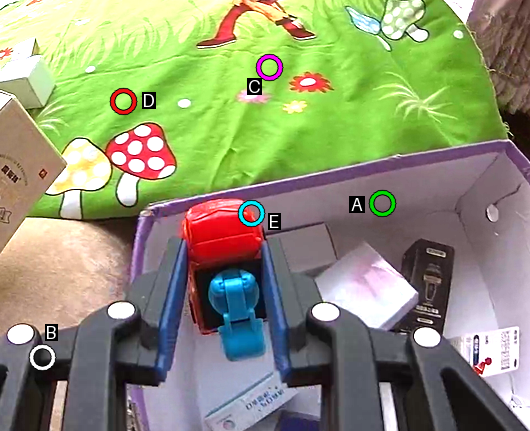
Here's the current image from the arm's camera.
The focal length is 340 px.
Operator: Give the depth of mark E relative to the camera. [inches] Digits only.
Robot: 4.9
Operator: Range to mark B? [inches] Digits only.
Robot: 2.5
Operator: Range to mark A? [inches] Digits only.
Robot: 10.8
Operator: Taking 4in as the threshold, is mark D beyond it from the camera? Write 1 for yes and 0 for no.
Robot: 1
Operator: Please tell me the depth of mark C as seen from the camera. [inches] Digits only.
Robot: 10.9
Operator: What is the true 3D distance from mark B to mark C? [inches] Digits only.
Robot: 10.8
